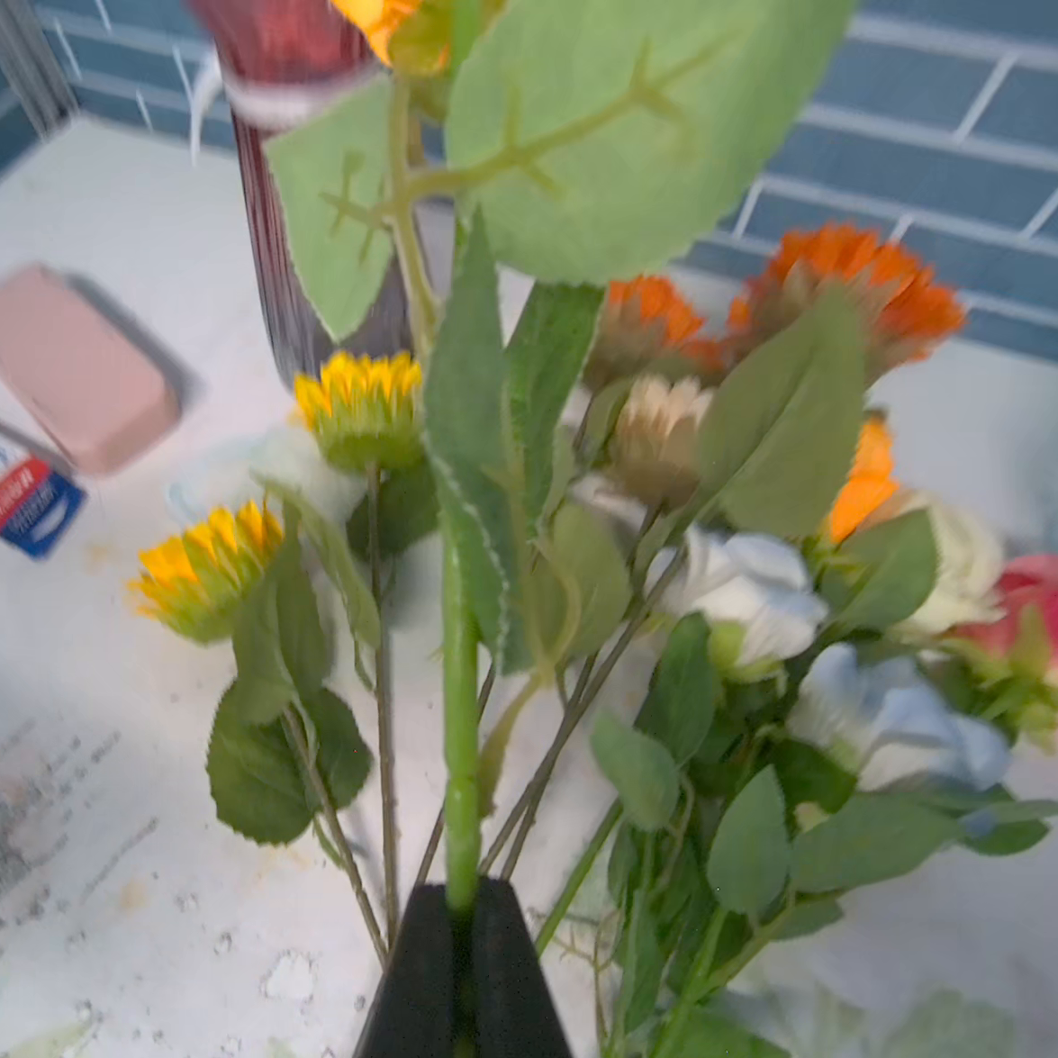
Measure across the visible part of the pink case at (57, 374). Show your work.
Real size ≈ 6.8 cm
Edge pixels: (24, 403), (114, 326)
Apparent size = √((114 - 24)² + (403 - 326)²) = 118 px
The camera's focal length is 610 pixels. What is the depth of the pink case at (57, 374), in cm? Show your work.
Distance from the camera = focal length × real size / apparent size = 610 × 6.8 / 118 = 35.2 cm
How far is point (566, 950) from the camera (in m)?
0.252
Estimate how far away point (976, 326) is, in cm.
40.9
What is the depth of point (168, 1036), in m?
0.244
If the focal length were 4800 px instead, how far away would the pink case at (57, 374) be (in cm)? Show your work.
Distance from the camera = focal length × real size / apparent size = 4800 × 6.8 / 118 = 276.6 cm
